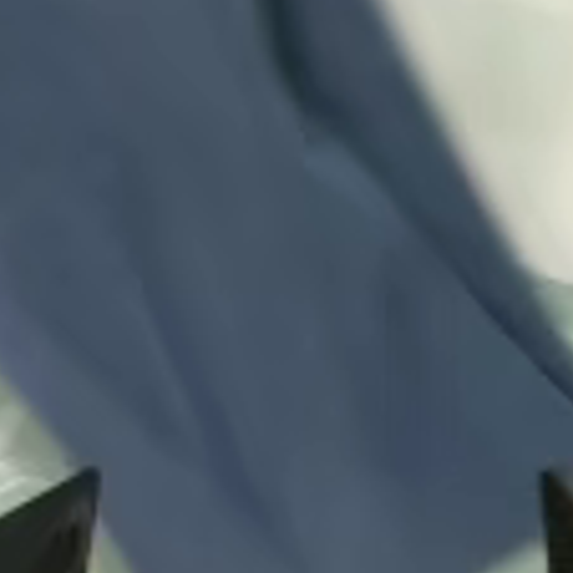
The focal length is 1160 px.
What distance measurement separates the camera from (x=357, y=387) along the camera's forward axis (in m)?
0.389

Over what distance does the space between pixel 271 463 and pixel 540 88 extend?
156mm

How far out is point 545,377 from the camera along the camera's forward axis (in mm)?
381

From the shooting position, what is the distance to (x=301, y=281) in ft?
1.278

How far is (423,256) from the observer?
0.385m

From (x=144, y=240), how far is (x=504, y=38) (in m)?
0.141

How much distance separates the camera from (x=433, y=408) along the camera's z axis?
1.271ft

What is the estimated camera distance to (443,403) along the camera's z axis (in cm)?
38.7

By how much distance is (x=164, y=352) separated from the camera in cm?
41.3

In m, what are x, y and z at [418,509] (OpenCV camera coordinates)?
(0.045, 0.076, 0.393)

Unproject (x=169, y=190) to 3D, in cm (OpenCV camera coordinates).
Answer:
(-4.0, -3.3, 40.2)

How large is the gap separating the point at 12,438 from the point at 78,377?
0.144 ft

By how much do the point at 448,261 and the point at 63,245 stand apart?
0.140m

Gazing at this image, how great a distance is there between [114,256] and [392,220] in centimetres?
10.2

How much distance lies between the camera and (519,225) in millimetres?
380

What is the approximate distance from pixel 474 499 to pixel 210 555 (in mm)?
97

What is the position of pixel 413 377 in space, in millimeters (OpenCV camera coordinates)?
(42, 30, 387)

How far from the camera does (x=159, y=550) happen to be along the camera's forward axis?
0.422 m
